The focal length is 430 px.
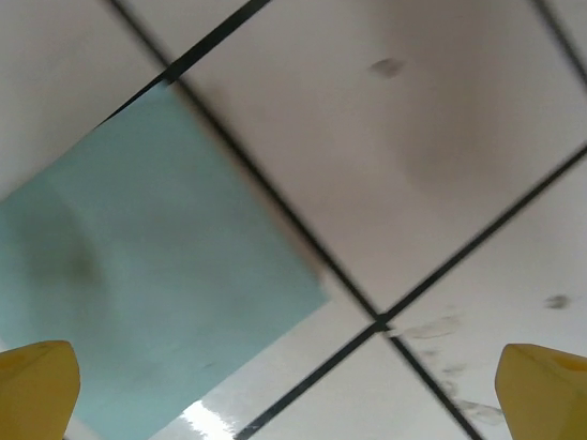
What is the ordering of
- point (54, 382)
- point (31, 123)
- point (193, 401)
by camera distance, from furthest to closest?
point (193, 401), point (31, 123), point (54, 382)

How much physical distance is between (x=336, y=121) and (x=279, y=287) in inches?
2.08

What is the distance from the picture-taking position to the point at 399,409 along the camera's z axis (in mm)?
145

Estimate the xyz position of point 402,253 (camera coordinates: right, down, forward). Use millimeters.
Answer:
(34, 11, 136)

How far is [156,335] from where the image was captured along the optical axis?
0.126 m

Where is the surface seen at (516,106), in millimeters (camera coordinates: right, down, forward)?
(70, -36, 134)

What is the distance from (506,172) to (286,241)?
7.4 centimetres

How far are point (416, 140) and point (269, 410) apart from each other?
3.86 inches

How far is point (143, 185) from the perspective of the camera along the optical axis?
0.381ft

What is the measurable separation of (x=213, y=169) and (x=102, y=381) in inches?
2.87

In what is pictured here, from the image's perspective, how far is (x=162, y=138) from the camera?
114 mm

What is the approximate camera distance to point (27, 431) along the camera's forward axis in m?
0.076

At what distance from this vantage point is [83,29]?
112 mm

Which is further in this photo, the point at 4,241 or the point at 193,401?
the point at 193,401

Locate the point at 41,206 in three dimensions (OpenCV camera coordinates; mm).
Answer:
(-69, -4, 112)

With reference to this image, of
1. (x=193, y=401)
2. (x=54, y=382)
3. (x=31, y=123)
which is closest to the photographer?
(x=54, y=382)

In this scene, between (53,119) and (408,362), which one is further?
(408,362)

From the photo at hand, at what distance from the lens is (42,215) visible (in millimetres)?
113

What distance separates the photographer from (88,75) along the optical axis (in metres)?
0.114

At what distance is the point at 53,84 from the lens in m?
0.113

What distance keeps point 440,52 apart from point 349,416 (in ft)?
0.394

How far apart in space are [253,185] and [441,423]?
10.5 centimetres

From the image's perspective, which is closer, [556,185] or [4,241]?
[4,241]
